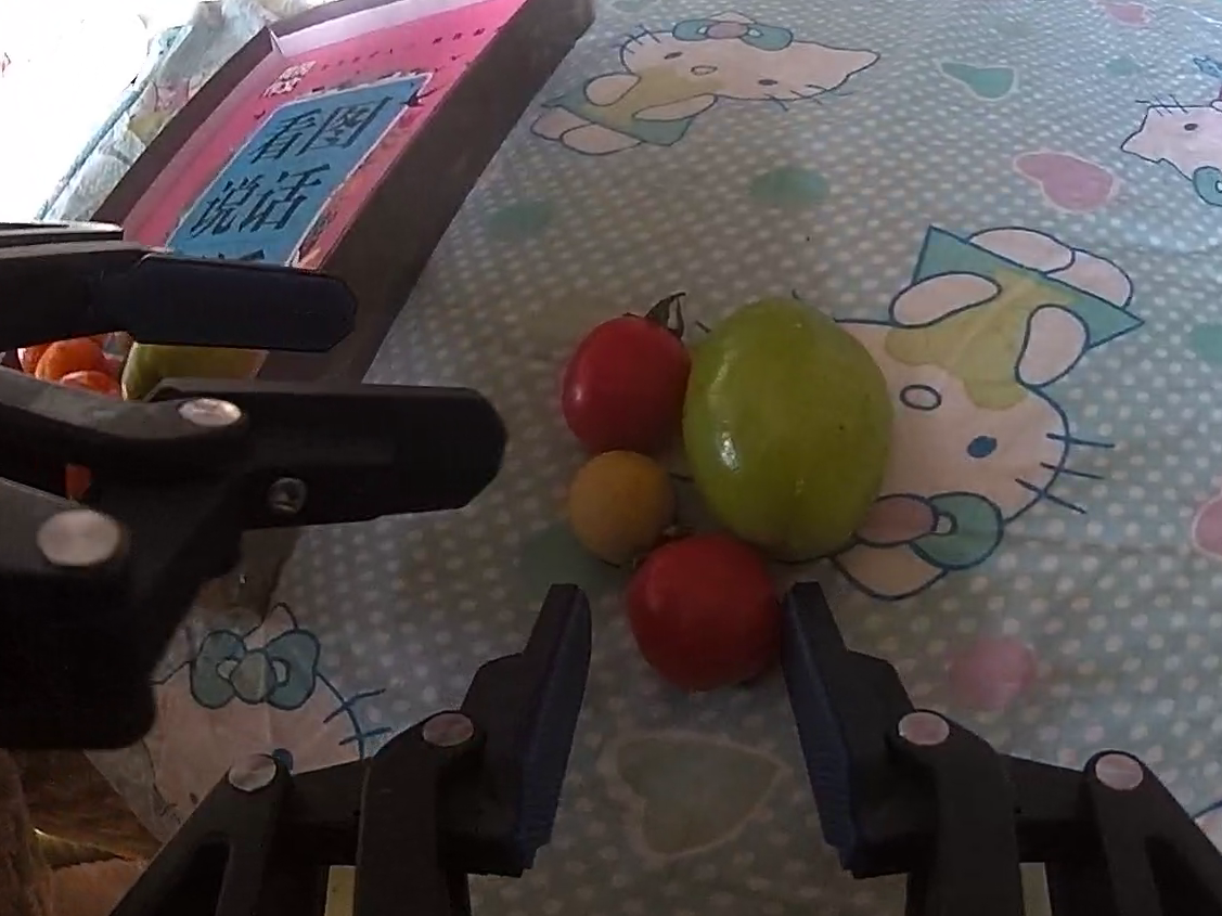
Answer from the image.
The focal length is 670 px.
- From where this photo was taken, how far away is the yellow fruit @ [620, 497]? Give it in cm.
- About 13.2cm.
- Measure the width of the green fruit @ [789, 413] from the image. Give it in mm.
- It measures about 40mm.
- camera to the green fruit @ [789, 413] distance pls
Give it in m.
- I'd say 0.121m.
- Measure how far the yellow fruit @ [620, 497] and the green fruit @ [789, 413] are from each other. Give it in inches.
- That's roughly 1.5in.
